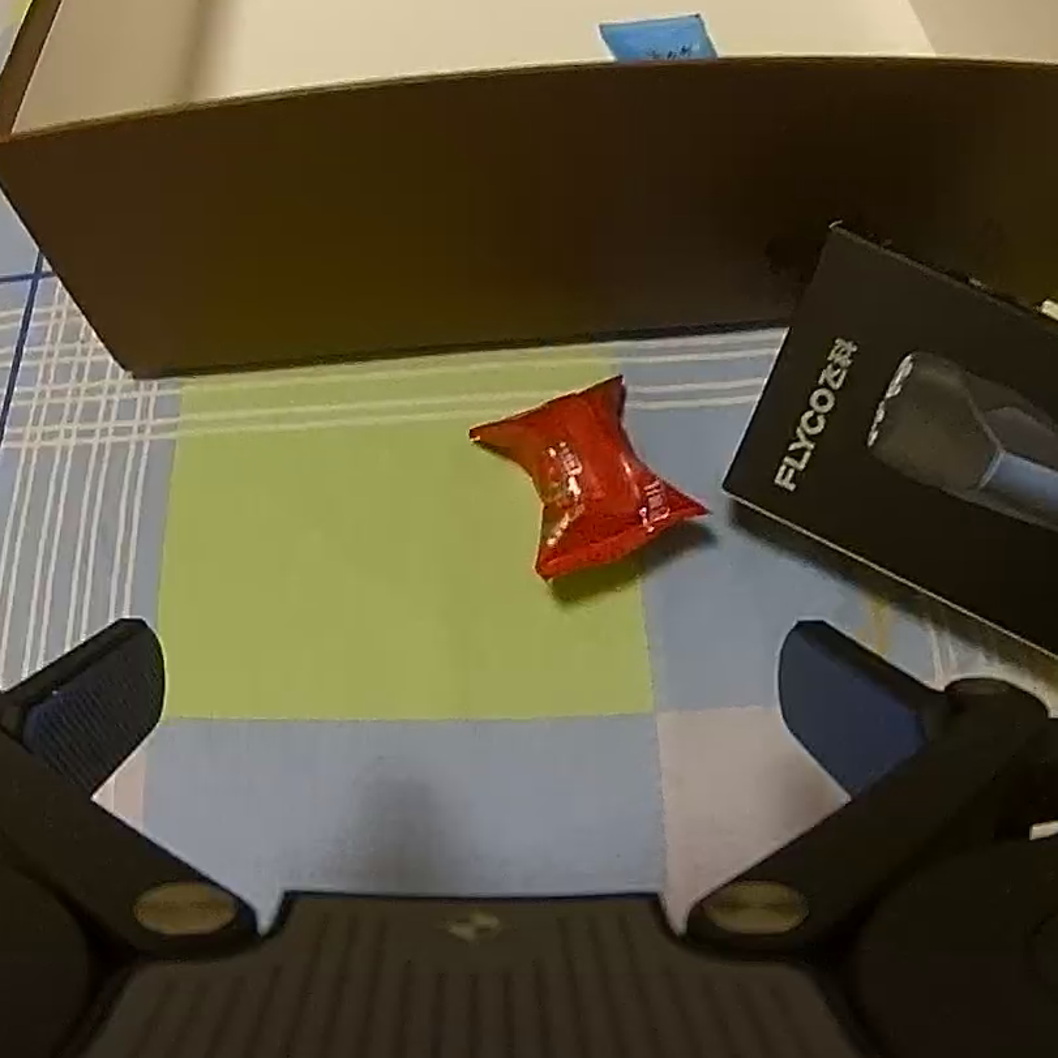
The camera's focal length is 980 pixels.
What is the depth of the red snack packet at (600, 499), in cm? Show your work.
True size ≈ 5.1 cm
Opposite edges: (552, 400), (627, 553)
Apparent size = √((627 - 552)² + (553 - 400)²) = 170 px
Distance from the camera = focal length · true size / apparent size = 980 · 5.1 / 170 = 29.4 cm
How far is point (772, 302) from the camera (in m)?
0.31
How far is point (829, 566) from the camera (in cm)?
27.8
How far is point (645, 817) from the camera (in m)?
0.25
